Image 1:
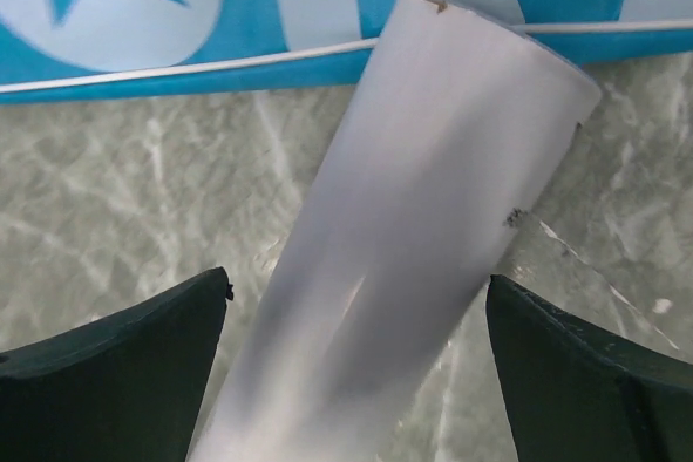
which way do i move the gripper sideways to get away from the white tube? left
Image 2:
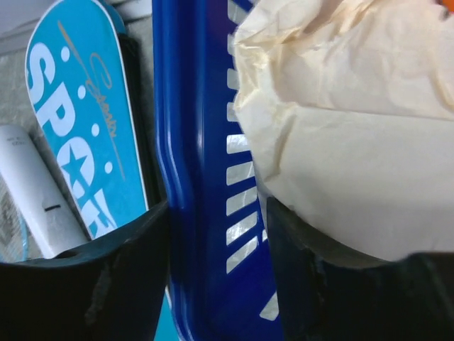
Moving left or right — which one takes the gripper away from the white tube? right
